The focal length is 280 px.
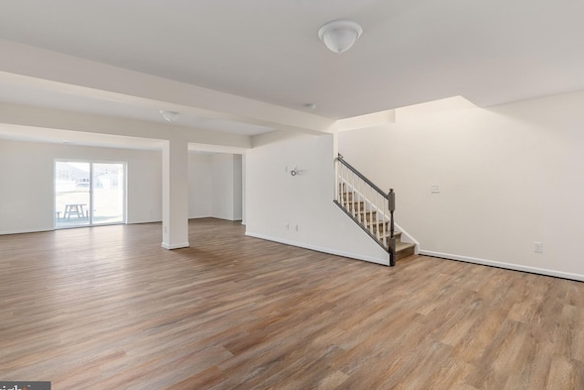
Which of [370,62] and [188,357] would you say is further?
[370,62]

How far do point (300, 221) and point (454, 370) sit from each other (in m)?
4.24

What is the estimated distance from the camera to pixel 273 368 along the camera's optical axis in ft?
6.64

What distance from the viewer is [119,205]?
984 centimetres

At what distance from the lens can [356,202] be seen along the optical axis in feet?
19.1

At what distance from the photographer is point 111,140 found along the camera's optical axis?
6129mm

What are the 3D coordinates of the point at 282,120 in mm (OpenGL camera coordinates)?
(-153, 1196, -4489)

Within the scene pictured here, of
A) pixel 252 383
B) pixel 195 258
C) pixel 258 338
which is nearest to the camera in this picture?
pixel 252 383

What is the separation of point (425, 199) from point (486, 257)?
1315mm

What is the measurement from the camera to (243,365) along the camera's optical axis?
2060 millimetres

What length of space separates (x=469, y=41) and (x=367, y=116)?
376 centimetres

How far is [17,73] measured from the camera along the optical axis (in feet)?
8.19

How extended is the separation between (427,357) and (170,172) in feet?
17.7

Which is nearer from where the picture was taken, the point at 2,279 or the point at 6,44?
the point at 6,44

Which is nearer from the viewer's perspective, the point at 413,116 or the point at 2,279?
the point at 2,279

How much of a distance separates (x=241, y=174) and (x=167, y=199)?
5.11 metres

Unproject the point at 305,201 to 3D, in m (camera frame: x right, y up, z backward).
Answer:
(0.30, -0.14, -5.90)

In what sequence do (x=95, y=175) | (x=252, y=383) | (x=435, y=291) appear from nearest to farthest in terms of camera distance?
1. (x=252, y=383)
2. (x=435, y=291)
3. (x=95, y=175)

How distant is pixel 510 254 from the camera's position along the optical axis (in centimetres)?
423

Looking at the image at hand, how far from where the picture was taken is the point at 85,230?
328 inches

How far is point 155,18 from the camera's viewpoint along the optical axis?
206cm

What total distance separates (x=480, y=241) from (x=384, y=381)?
3640 millimetres

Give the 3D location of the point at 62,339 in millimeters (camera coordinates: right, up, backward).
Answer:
(-1933, -1223, -2438)
